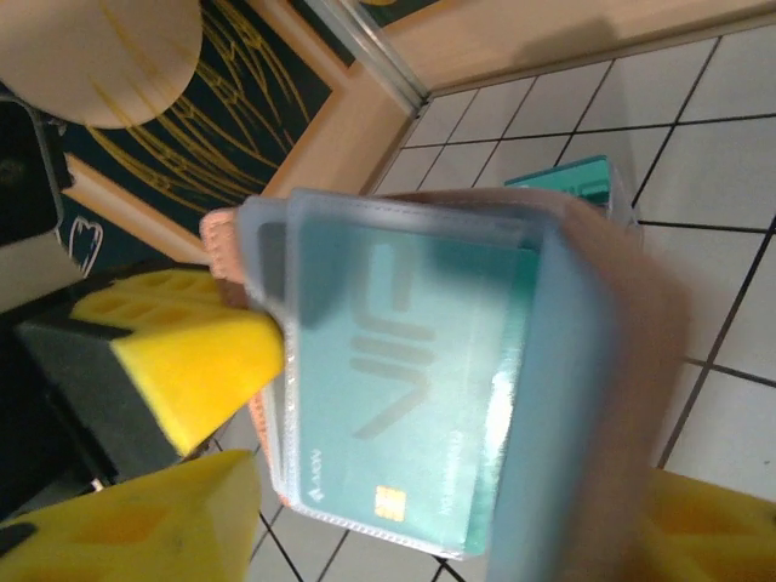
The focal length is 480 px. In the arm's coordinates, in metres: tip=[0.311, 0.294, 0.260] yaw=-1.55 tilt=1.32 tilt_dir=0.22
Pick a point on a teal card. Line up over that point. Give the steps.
Teal card: at (401, 376)
Where the gripper would land: below the picture
Offset right in the picture ≈ 0.000 m
Offset up in the picture ≈ 0.025 m
Picture right, in the arm's axes = (cos(yaw), sin(yaw)) = (cos(-1.55), sin(-1.55)) = (0.021, -1.000)
Picture up, in the arm's axes = (-sin(yaw), cos(yaw)) = (1.000, 0.021)
Move = offset right × picture right + offset up × picture up = 0.000 × (0.021, -1.000) + 0.025 × (1.000, 0.021) = (0.025, 0.001) m
New position = tip + move = (0.311, 0.294) + (0.025, 0.001) = (0.336, 0.295) m
Length of the move = √(0.025² + 0.001²) = 0.025 m
Lined up before moving (within 0.02 m)? 0.025 ≥ 0.02, so no
